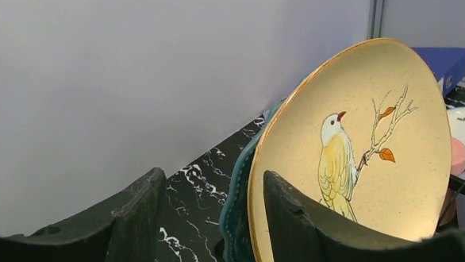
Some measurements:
The cream-orange plate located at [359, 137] is on the left or the right of the end effector?
Answer: right
The cream-orange plate — how far ahead of the fingertips along the approach axis? Roughly is fine.
Answer: around 6cm
